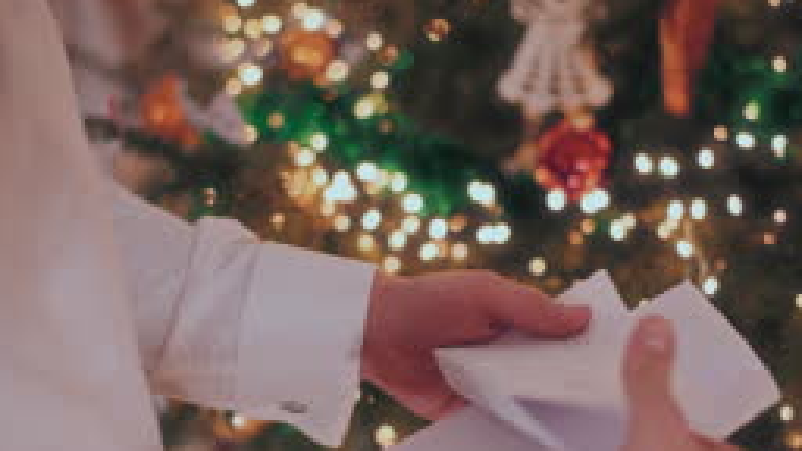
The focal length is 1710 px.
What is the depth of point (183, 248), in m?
0.926
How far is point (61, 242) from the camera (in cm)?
71.3
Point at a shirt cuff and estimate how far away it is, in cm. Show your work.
Pixel: (302, 339)
Endpoints: (302, 430), (308, 252)
Size in pixels = √((308 − 302)² + (430 − 252)²) = 178 px
Real size ≈ 9.7 cm
Depth = focal length × real size / size in pixels = 1710 × 9.7 / 178 = 93.2 cm
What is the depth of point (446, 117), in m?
1.256
